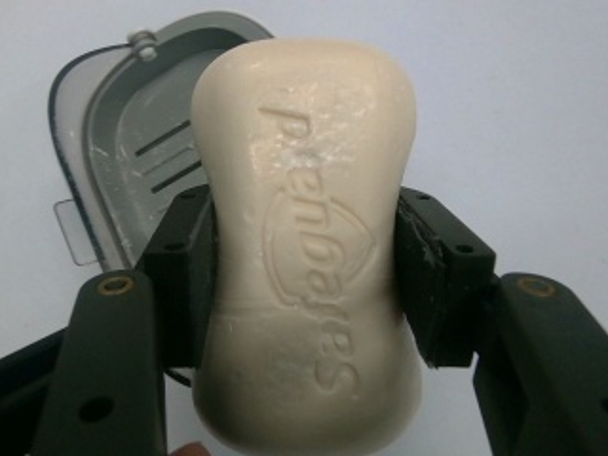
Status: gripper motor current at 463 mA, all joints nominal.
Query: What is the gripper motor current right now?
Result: 463 mA
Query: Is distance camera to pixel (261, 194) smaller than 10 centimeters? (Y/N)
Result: Y
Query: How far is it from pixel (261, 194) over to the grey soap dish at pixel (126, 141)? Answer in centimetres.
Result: about 10.2 centimeters
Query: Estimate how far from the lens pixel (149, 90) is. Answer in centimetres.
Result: about 15.5 centimeters
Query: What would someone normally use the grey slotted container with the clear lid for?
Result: Holding a bar of soap
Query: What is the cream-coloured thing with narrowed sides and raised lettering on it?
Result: It is a bar of soap.
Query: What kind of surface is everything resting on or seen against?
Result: The background is a plain, pale whitish surface.
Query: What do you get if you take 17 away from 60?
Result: 43
